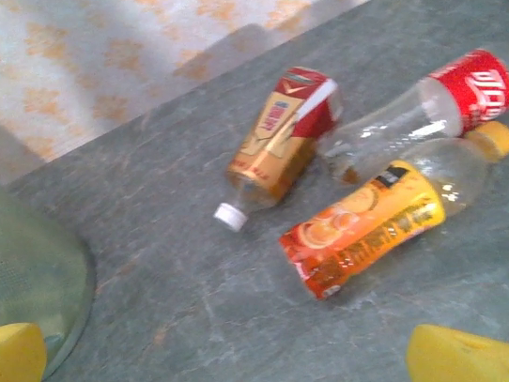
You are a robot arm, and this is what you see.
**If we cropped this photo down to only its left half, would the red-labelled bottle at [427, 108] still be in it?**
no

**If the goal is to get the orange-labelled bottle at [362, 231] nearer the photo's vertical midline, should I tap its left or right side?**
right

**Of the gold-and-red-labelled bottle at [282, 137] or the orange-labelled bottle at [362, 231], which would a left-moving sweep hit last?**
the gold-and-red-labelled bottle

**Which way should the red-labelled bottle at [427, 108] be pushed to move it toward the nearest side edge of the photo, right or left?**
right

